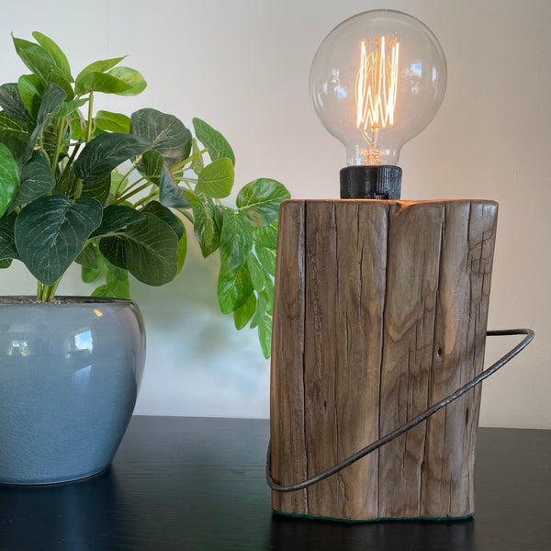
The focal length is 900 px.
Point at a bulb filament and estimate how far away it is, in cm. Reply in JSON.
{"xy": [376, 90], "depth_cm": 64.9}
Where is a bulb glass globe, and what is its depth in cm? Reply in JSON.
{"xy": [377, 84], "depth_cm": 64.9}
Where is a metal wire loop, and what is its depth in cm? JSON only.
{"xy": [411, 421], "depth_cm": 58.0}
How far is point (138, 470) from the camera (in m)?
0.712
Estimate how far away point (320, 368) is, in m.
0.597
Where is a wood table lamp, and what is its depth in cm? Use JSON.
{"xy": [378, 308], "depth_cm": 58.9}
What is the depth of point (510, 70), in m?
0.848
